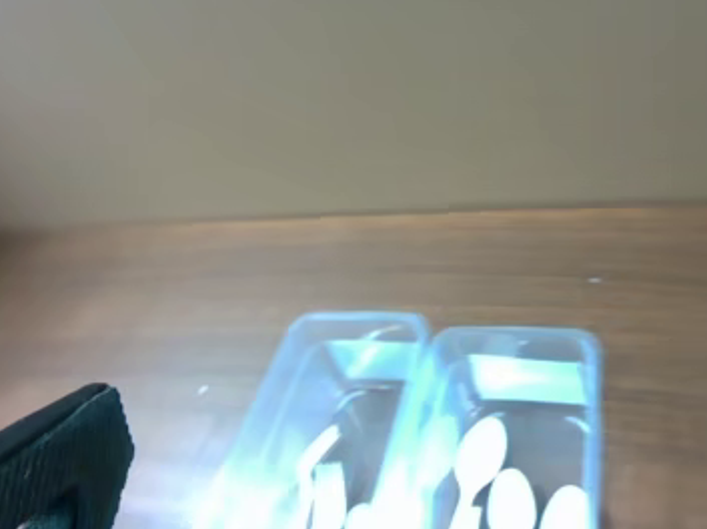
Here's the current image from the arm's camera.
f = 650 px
(1) I'd like the distance from the camera to the white spoon at <513, 507>.
1. 2.005 meters
2. 0.984 meters
3. 0.237 meters
4. 0.483 meters
Solution: 4
(2) In the left-right direction, how far is the white spoon at <513, 507> from the fingers?
1. 0.051 meters left
2. 0.051 meters right
Solution: 2
(3) Quick one: in the hand's frame, is the white spoon at <513, 507> up or down from the tool line, and how far?
1. 0.350 meters up
2. 0.350 meters down
Solution: 2
